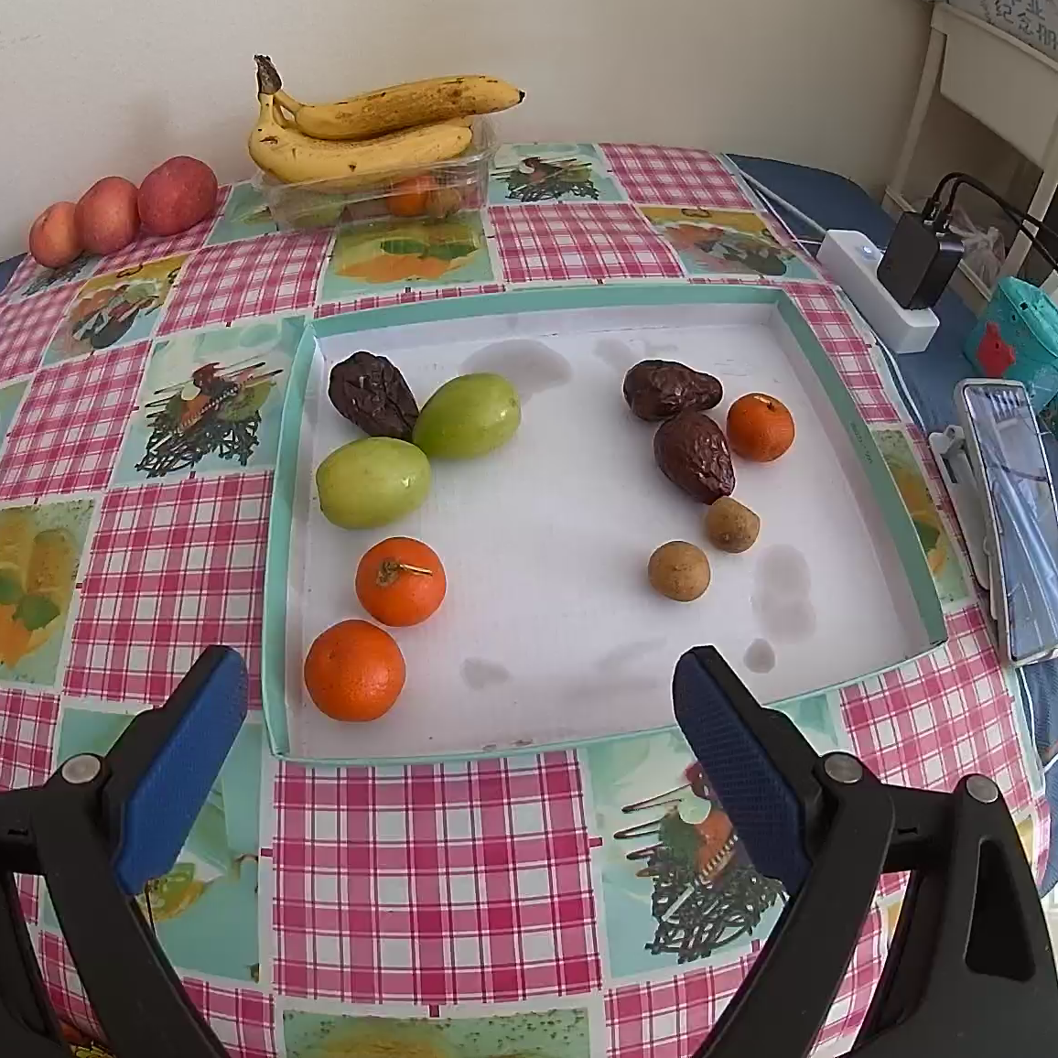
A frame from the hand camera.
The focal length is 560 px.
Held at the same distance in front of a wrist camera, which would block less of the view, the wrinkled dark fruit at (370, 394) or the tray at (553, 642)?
the wrinkled dark fruit

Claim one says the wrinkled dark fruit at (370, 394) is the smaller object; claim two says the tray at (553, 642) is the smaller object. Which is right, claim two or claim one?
claim one

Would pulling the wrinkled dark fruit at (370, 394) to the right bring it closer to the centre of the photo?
yes

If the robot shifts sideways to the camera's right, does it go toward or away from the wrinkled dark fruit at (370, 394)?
away from

